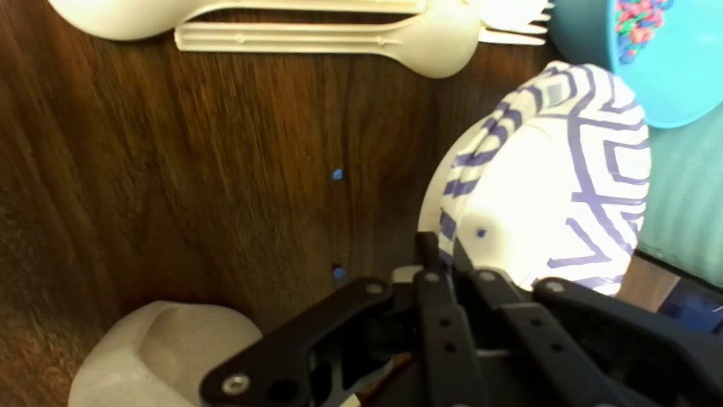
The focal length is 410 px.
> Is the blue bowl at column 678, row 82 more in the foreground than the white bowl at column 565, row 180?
No
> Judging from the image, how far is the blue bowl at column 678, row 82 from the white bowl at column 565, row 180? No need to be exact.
14 centimeters
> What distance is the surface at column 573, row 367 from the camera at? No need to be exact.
8 centimeters
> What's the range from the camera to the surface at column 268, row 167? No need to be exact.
20 centimeters
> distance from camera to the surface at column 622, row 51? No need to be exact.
27 centimeters
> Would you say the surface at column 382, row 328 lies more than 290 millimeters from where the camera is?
No
